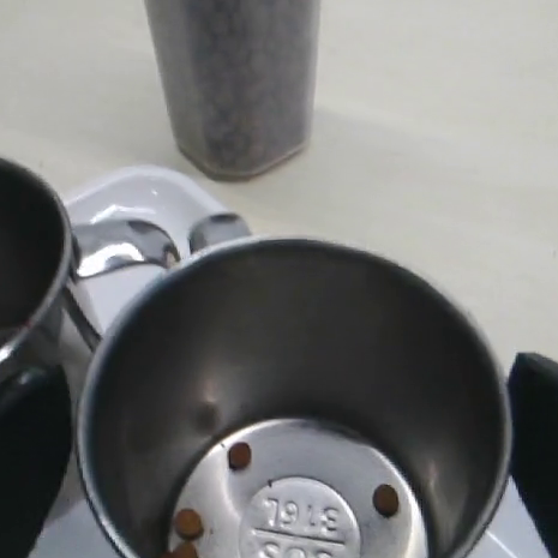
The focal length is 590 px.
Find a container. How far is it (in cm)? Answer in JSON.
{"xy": [235, 59], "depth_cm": 23.3}
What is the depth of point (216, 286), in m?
0.134
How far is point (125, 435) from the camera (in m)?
0.123
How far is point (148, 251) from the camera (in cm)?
15.4
